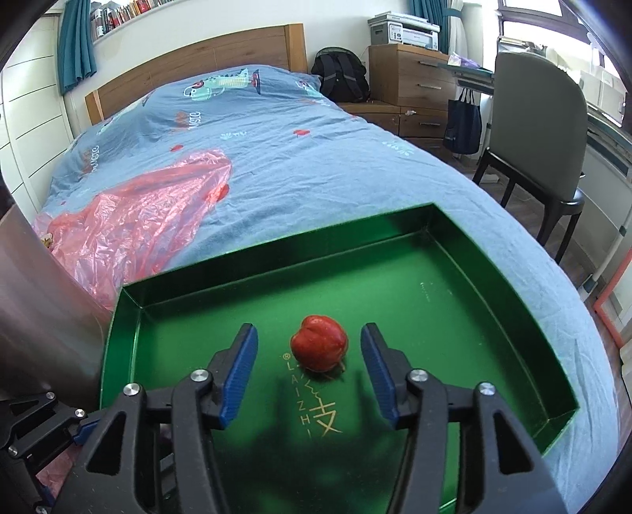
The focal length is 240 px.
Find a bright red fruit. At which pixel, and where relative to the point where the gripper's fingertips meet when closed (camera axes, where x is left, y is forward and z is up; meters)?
[319, 342], offset (-0.005, -0.002, -0.005)

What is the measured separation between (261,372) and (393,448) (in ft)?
0.32

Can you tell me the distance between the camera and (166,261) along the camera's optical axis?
0.22 m

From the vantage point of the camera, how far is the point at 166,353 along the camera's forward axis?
15.8 centimetres

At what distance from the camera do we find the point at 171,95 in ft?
2.53

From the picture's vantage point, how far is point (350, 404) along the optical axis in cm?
12.6

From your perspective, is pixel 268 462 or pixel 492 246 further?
pixel 492 246

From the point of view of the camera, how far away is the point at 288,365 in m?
0.15

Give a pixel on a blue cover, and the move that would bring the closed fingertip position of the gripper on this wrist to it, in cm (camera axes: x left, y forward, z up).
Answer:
[276, 158], offset (5.6, 26.0, 22.2)

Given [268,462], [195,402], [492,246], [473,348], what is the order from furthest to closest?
[492,246], [473,348], [268,462], [195,402]

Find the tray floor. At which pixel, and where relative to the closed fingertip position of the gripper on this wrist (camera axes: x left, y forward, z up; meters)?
(434,316), offset (-0.091, 0.029, -0.001)

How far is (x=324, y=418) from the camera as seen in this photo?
12.2 cm

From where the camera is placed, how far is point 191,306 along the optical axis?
18.8cm

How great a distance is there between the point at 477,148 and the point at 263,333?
1.65 meters

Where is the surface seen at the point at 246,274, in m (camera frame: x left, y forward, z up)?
(0.052, 0.199, -0.008)

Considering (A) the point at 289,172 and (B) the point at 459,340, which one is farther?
(A) the point at 289,172

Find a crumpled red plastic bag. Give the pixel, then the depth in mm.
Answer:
[138, 213], 299 mm

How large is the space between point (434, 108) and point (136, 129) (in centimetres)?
165.9

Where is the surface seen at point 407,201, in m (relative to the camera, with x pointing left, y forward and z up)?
(-0.115, 0.258, 0.074)

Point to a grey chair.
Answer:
(541, 138)

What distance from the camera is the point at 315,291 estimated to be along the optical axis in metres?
0.19

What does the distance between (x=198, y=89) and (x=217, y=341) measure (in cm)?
117.7
